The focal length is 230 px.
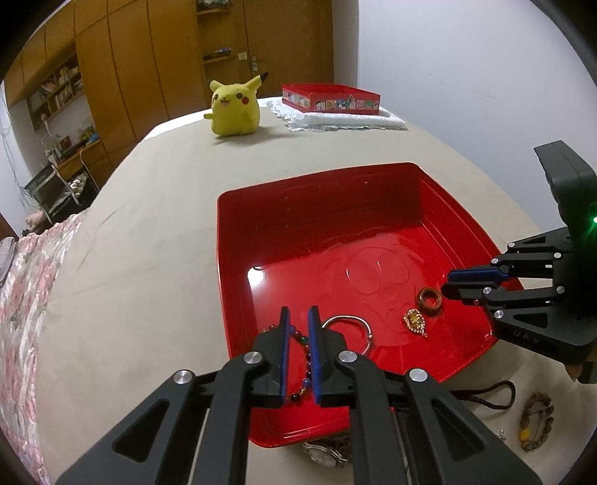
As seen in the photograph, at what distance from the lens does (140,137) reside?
4.842ft

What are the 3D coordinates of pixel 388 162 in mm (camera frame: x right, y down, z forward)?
(175, -178, 395)

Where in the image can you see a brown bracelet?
(537, 422)

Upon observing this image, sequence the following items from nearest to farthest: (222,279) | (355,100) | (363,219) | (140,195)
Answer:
1. (222,279)
2. (363,219)
3. (140,195)
4. (355,100)

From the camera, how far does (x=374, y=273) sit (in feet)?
0.77

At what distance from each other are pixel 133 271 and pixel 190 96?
1.86 meters

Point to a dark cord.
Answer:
(489, 392)

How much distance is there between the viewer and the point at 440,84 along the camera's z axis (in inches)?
32.41

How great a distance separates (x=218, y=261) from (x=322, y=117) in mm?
490

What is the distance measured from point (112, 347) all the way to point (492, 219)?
1.913ft

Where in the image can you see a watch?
(327, 451)

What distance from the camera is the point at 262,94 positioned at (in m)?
2.04

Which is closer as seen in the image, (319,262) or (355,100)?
(319,262)

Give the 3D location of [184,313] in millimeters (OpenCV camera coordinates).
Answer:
(-117, 61, 210)

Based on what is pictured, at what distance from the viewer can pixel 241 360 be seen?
0.07 meters

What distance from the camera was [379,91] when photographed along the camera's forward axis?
4.614 ft

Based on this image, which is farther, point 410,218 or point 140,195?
point 140,195

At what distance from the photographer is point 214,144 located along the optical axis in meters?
0.48

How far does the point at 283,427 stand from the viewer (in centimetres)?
14.2

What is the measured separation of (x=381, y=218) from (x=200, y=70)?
1.92 metres
